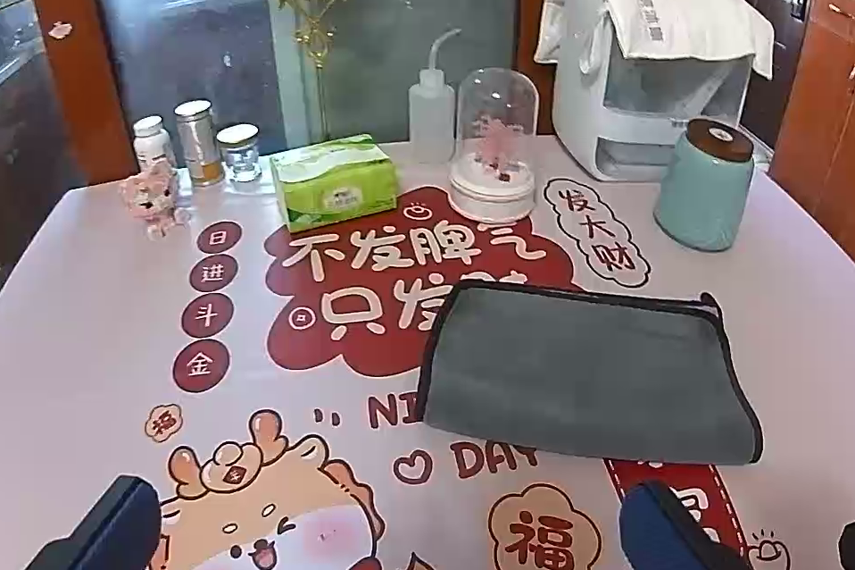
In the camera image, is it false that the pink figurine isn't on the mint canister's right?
no

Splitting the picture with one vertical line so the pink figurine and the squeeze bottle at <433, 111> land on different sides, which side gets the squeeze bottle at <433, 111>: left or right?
right

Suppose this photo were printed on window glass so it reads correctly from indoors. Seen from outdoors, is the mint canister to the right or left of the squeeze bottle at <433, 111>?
left

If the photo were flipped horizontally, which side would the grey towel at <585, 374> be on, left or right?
left

